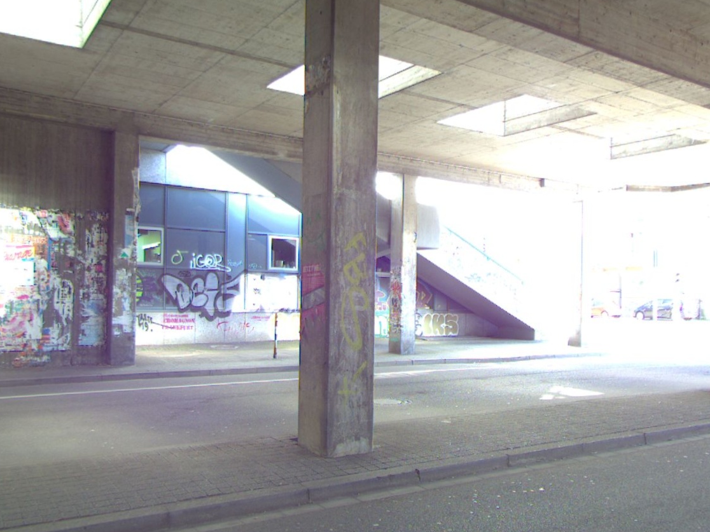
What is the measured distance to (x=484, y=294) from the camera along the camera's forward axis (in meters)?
20.1

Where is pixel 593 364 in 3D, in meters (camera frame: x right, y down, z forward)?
(5.06, 2.02, 13.45)

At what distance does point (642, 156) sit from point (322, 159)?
13252 mm

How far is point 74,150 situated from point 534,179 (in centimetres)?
1275

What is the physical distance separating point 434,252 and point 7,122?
38.9ft

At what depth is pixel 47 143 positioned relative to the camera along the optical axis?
1161 centimetres

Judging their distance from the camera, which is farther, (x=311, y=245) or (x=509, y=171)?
(x=509, y=171)

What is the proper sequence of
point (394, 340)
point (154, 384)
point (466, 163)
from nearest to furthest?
point (154, 384), point (394, 340), point (466, 163)

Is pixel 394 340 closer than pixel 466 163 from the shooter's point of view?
Yes

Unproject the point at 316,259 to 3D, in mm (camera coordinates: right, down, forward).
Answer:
(-331, -52, 5287)

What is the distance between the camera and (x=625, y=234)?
2145 inches

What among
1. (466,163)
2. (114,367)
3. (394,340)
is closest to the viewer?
(114,367)

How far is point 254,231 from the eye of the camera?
58.1 ft

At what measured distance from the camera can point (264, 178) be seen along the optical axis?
15876mm

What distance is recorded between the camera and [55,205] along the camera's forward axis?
1164cm

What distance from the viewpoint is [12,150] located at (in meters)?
11.3

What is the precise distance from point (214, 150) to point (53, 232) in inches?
193

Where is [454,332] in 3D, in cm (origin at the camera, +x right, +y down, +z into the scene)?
(329, 212, 2091)

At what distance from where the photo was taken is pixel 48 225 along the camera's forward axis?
11.6 meters

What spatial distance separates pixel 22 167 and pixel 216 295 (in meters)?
6.64

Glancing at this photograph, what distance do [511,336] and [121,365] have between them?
1306 cm

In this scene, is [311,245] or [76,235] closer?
[311,245]

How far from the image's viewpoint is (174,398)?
28.1ft
